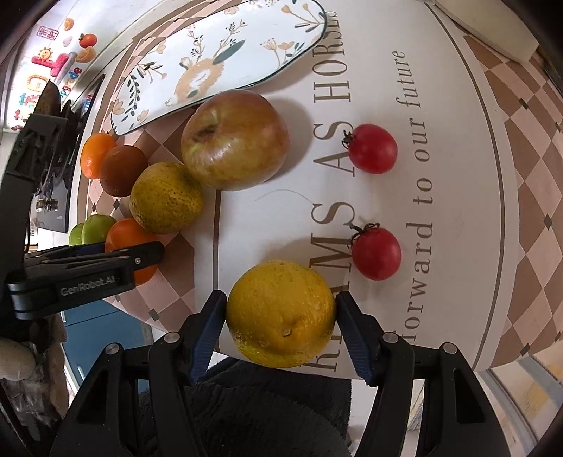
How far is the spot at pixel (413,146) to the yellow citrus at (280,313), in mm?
Roughly 134 mm.
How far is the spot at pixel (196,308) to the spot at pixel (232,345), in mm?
Roughly 44 mm.
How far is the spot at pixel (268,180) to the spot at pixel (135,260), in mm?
Roughly 111 mm.
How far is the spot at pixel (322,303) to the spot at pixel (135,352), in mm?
Roughly 83 mm.
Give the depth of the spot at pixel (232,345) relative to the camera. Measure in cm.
Estimated at 16.3 cm.
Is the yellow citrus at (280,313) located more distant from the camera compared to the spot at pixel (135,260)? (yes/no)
no
